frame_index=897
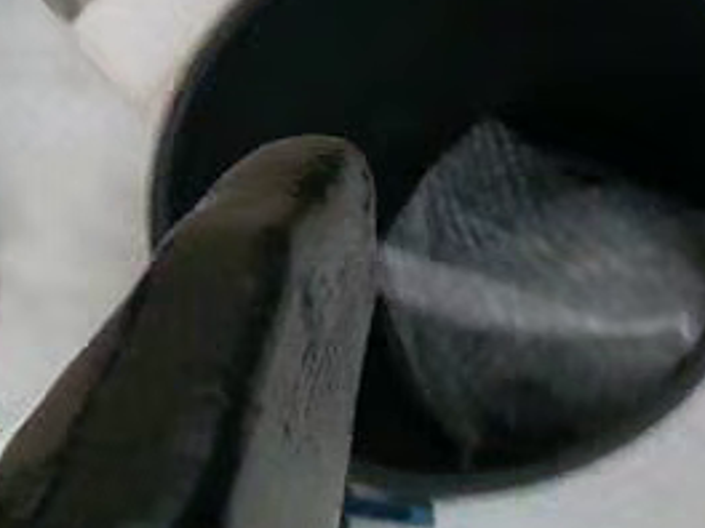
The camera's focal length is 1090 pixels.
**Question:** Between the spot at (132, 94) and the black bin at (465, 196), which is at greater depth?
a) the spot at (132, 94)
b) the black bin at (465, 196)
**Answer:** a

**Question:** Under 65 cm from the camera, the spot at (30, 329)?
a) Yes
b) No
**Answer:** b

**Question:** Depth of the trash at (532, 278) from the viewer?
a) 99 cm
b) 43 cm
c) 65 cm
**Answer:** c

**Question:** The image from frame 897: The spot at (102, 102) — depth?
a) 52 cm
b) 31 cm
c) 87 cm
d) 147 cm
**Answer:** c

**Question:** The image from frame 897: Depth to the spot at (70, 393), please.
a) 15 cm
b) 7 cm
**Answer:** b

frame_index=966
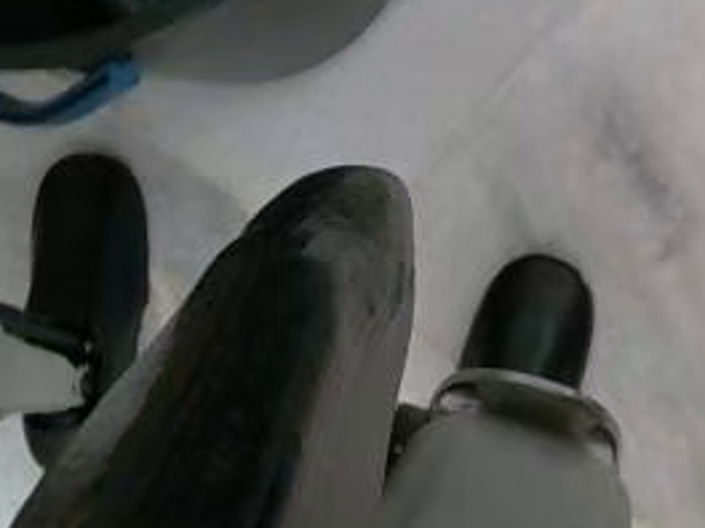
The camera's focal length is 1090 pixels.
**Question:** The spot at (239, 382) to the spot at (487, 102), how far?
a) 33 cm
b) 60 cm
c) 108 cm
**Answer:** b

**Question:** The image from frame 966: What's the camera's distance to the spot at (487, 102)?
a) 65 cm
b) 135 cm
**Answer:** a

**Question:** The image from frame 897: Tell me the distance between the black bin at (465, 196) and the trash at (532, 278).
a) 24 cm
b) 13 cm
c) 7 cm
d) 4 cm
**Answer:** c

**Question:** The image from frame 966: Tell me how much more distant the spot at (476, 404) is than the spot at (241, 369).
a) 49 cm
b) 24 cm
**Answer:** b

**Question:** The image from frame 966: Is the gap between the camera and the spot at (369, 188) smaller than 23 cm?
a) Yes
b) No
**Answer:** a

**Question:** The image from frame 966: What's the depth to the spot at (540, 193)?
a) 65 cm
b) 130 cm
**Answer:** a

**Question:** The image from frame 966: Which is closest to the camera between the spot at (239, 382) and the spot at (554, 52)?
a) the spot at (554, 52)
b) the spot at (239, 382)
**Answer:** b

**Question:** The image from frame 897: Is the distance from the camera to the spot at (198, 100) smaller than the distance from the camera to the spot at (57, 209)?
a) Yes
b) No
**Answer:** a

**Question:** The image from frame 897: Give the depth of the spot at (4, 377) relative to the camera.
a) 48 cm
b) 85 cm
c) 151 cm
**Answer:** b

